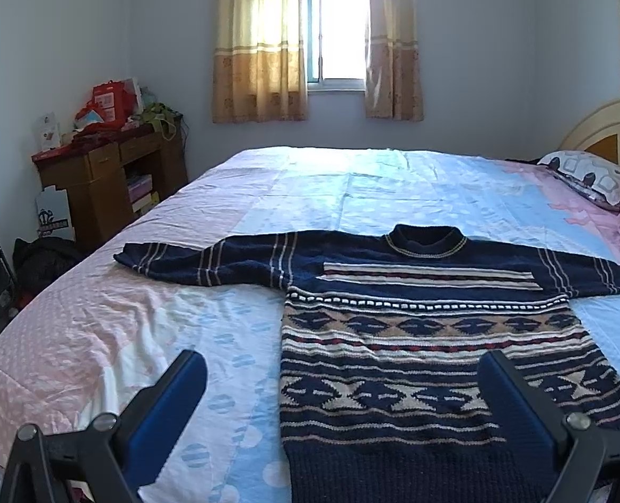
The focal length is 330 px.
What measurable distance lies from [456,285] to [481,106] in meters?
2.120

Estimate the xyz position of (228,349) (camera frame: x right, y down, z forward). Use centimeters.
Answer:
(-11.2, 13.2, 42.0)

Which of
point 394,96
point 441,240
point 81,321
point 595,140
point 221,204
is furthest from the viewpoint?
point 394,96

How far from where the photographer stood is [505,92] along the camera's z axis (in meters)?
1.898

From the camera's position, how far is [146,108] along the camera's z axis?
2.264 m

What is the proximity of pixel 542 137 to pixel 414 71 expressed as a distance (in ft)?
3.466

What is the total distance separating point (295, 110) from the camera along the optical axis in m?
2.246

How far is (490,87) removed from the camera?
191.4 cm

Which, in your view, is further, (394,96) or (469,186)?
(394,96)

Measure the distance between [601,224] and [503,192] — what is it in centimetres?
36.7

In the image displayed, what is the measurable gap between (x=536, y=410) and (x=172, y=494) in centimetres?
32.1

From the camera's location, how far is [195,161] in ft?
8.486

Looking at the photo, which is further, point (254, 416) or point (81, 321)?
point (81, 321)

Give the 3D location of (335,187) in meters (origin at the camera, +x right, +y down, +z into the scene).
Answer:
(0.079, -0.202, 1.004)

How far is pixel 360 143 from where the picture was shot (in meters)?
2.299

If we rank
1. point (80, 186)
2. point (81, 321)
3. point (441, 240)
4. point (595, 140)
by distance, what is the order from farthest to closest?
point (80, 186) → point (595, 140) → point (441, 240) → point (81, 321)

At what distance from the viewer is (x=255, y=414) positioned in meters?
0.323

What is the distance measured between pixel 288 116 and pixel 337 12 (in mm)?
917

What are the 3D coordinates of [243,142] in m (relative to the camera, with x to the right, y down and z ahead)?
(-0.540, -0.866, 2.450)

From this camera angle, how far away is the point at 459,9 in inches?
66.74

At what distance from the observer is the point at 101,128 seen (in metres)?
1.569

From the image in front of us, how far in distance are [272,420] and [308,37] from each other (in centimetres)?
251.1

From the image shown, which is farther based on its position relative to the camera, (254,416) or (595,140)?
(595,140)
